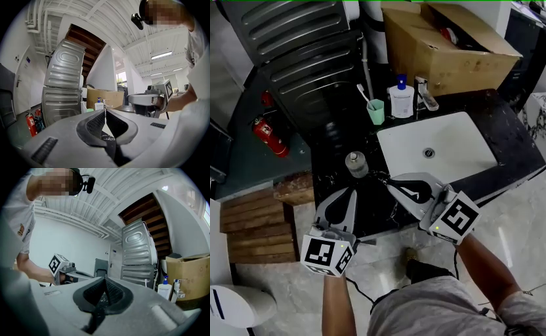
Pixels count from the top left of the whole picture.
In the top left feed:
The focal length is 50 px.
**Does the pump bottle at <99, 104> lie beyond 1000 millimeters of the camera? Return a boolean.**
False

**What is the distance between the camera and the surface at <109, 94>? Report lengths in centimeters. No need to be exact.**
68 centimeters

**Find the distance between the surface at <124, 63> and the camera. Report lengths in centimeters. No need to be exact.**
202 centimeters

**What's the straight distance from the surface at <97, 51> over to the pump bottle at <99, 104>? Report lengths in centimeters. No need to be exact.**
192 centimeters

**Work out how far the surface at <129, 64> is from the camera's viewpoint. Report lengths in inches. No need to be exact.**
74 inches

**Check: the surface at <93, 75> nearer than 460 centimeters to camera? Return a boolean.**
True

